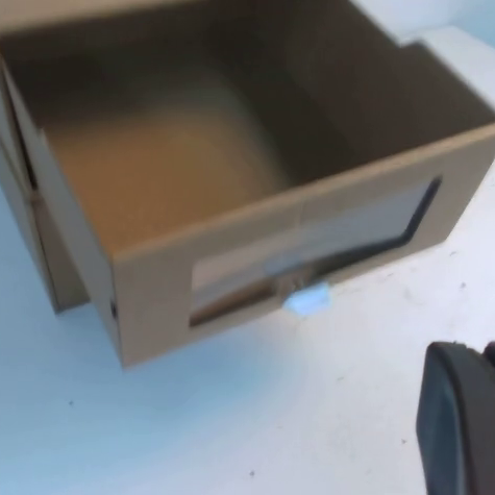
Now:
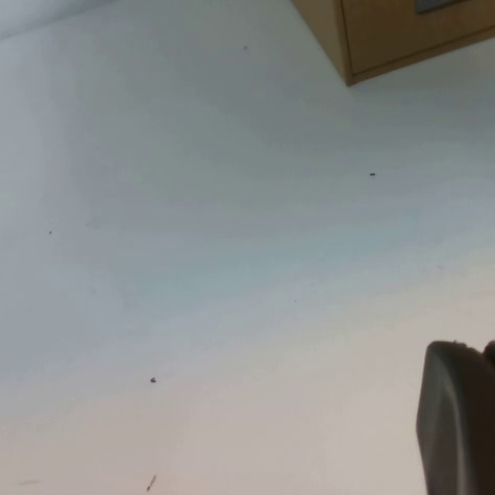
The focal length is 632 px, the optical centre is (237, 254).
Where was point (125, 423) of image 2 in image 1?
out of view
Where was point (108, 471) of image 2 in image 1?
out of view
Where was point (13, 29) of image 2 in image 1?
out of view
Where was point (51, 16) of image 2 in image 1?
out of view
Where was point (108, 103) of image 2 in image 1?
out of view
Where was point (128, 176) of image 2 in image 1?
out of view
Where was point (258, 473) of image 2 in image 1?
out of view
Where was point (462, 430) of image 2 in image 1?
on the gripper
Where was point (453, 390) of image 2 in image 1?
on the gripper
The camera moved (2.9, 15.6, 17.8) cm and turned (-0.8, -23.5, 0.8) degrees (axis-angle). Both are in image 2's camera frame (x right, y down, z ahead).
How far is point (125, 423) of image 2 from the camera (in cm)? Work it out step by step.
Same point in image 1: out of view, so can't triangulate
Depth: about 29.4 cm
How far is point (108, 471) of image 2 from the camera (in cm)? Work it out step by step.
Same point in image 1: out of view, so can't triangulate
Depth: about 28.0 cm
